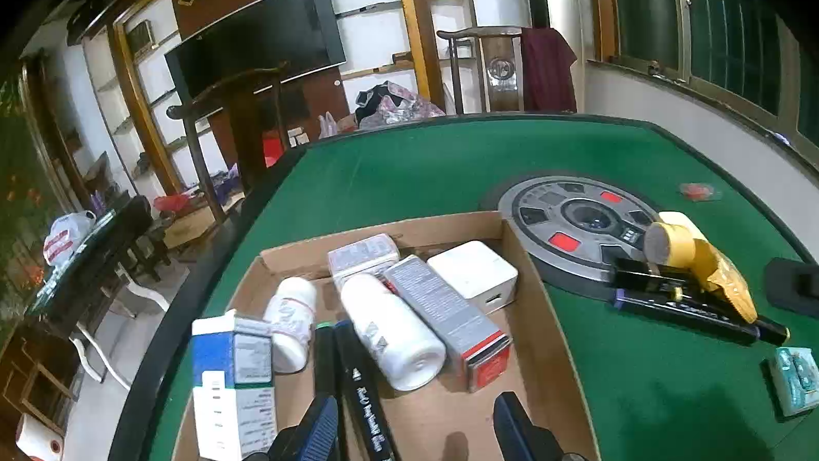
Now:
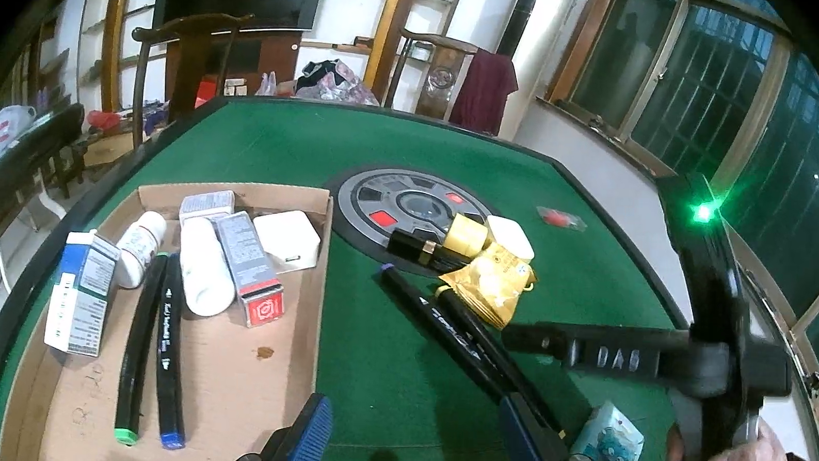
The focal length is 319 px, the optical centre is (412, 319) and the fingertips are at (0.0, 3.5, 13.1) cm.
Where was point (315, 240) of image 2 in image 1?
[512, 272]
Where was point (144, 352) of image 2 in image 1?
[344, 450]
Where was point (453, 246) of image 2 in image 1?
[675, 262]
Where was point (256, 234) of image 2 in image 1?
[442, 279]
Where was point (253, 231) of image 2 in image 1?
[436, 276]
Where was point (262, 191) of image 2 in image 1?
[418, 227]
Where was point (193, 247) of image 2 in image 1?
[366, 310]
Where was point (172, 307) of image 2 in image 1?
[368, 391]
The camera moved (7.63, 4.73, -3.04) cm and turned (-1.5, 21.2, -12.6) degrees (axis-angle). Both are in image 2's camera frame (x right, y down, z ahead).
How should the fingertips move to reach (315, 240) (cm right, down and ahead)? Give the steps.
In image 1: (512, 272)
Lens distortion: too large to triangulate
Estimated depth ≈ 22.8 cm
Right of the camera ≈ -7.4 cm
Down from the camera ≈ -6.0 cm
From the fingertips = (right, down, depth) - fingertips = (-7.4, -6.0, 22.8) - (0.0, 3.5, 13.1) = (-7.4, -9.5, 9.7) cm
If I closed now, would that point be between the fingertips? no
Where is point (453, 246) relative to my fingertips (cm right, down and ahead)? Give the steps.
In image 1: (675, 262)
Lens distortion: too large to triangulate
Estimated depth ≈ 27.5 cm
Right of the camera = (x - centre x) · depth / focal length = (453 - 412) · 27.5 / 319 = 3.5 cm
Down from the camera = (y - centre y) · depth / focal length = (246 - 319) · 27.5 / 319 = -6.3 cm
From the fingertips = (right, down, depth) - fingertips = (3.5, -6.3, 27.5) - (0.0, 3.5, 13.1) = (3.5, -9.8, 14.4) cm
If I closed now, would that point be between the fingertips? no
